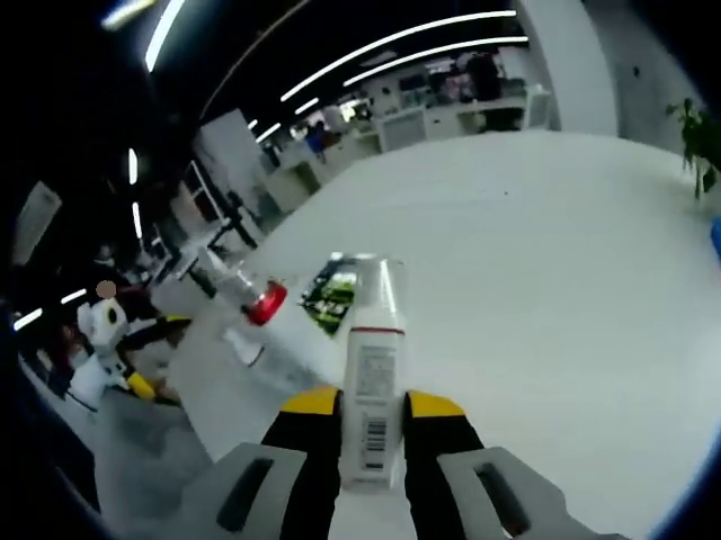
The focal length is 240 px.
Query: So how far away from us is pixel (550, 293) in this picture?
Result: around 0.210 meters
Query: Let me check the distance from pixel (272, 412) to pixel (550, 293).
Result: around 0.350 meters
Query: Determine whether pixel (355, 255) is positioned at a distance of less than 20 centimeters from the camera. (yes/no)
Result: no
